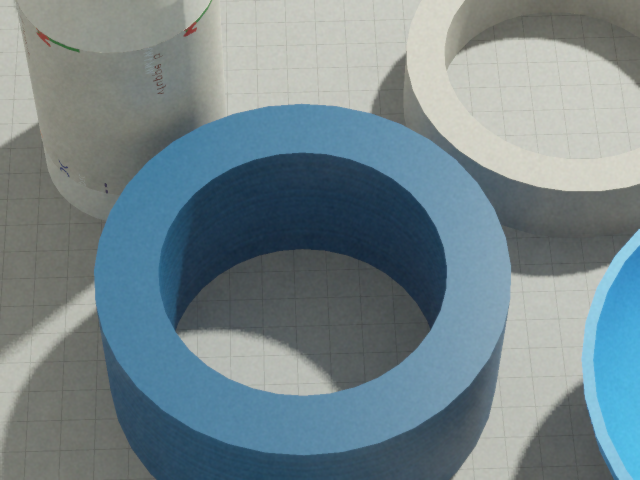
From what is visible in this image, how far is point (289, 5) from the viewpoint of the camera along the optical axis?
0.63m

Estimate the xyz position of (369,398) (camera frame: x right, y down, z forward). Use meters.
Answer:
(0.012, 0.040, 0.491)

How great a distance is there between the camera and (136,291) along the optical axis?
0.51m

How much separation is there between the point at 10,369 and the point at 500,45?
0.19 metres

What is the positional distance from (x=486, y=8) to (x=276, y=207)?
10.7 cm

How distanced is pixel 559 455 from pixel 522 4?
0.16 m

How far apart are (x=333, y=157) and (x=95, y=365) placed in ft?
0.30

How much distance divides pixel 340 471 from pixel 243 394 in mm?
31

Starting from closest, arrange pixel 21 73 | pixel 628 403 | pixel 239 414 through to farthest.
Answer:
pixel 239 414 < pixel 628 403 < pixel 21 73

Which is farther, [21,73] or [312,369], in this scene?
[21,73]

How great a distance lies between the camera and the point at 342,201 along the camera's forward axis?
0.55 metres

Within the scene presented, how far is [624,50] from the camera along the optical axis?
0.62 meters

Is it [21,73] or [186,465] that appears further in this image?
[21,73]

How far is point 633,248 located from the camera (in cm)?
52.2

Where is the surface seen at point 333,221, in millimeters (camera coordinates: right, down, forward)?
(4, -5, 559)

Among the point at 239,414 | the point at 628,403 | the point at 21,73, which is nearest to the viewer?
the point at 239,414

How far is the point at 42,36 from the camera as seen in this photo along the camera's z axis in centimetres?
51.7

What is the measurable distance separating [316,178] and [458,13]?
3.38 inches

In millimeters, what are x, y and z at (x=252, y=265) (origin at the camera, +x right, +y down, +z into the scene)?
(-20, 7, 570)

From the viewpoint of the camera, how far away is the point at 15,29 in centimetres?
61.9

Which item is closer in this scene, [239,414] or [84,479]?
[239,414]

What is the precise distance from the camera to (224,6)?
0.62 meters

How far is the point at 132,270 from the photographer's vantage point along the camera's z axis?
1.679 feet
